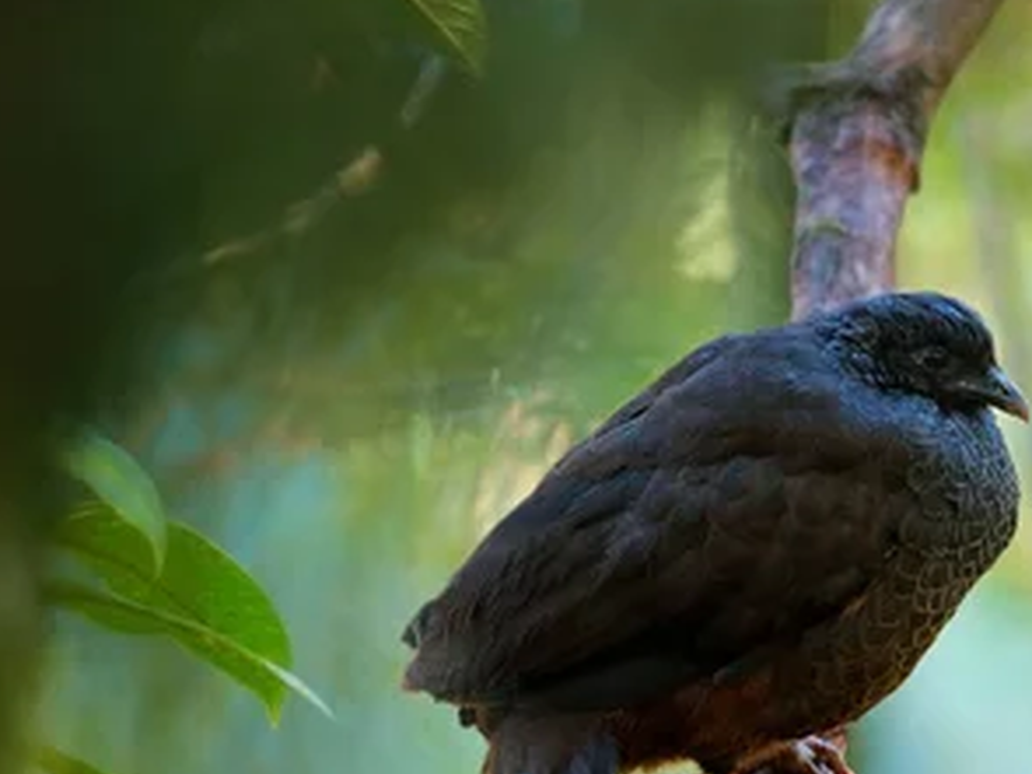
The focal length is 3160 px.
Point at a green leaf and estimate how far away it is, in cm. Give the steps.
Position in the image: (190, 639)
Edge pixels: (50, 583), (330, 709)
Apparent span = √((330 - 50)² + (709 - 583)²) = 307 px
Real span ≈ 11.4 cm
Depth = focal length · real span / apparent span = 3160 · 11.4 / 307 = 117.3 cm
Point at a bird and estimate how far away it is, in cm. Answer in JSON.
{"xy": [690, 642], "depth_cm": 147.0}
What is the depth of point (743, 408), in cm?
151.4
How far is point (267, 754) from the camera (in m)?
1.475
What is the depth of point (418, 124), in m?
1.061
